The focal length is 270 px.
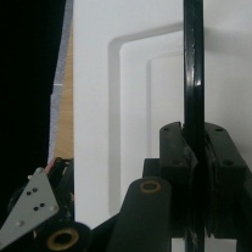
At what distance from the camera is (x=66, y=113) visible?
1.593 feet

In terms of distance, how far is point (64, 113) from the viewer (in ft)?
1.604

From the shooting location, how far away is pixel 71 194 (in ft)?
1.205

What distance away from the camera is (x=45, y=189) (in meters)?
0.309

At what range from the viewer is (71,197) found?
365mm

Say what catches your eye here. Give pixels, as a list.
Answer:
- thin black carrying handle (191, 61)

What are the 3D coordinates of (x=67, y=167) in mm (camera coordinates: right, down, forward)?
(-79, 58, 384)

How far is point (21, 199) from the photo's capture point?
304 mm

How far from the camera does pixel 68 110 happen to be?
1.581ft

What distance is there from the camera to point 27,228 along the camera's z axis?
11.32 inches
